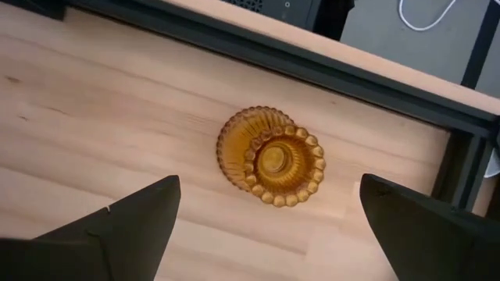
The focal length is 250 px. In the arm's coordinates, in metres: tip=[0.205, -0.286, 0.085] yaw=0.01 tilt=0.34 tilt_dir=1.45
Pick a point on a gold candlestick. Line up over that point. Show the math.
Gold candlestick: at (269, 152)
Where the gripper would land: (269, 180)
Gap right in the image ≈ 0.000 m
Gap up in the image ≈ 0.013 m
Image right, in the arm's axes = (cos(yaw), sin(yaw)) = (cos(0.01), sin(0.01)) = (1.000, 0.010)
Image up, in the arm's axes = (-sin(yaw), cos(yaw)) = (-0.010, 1.000)
Move = gap right × image right + gap up × image up = 0.000 × (1.000, 0.010) + 0.013 × (-0.010, 1.000) = (0.000, 0.013) m
New position = tip + move = (0.205, -0.286) + (0.000, 0.013) = (0.205, -0.273) m
Distance to move = √(0.000² + 0.013²) = 0.013 m
Already lined up (within 0.02 m)? 0.013 < 0.02, so yes
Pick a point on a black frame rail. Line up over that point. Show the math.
Black frame rail: at (155, 16)
Where the gripper would land: (269, 180)
Gap right in the image ≈ -0.073 m
Gap up in the image ≈ 0.106 m
Image right, in the arm's axes = (cos(yaw), sin(yaw)) = (cos(0.01), sin(0.01)) = (1.000, 0.010)
Image up, in the arm's axes = (-sin(yaw), cos(yaw)) = (-0.010, 1.000)
Move = gap right × image right + gap up × image up = -0.073 × (1.000, 0.010) + 0.106 × (-0.010, 1.000) = (-0.074, 0.105) m
New position = tip + move = (0.205, -0.286) + (-0.074, 0.105) = (0.131, -0.181) m
Distance to move = √((-0.074)² + 0.105²) = 0.128 m
Already lined up (within 0.02 m)? 0.128 ≥ 0.02, so no
